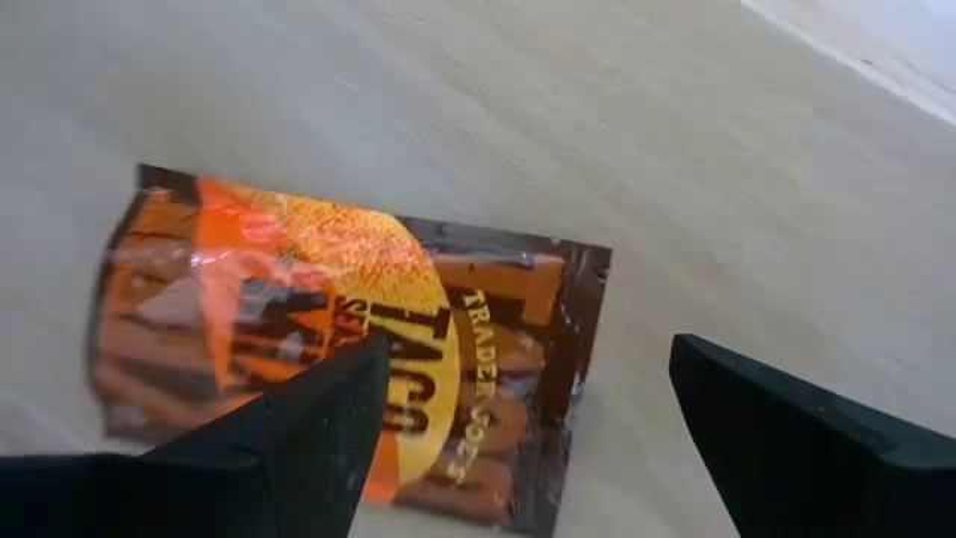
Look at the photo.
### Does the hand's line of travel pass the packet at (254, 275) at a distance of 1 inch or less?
no

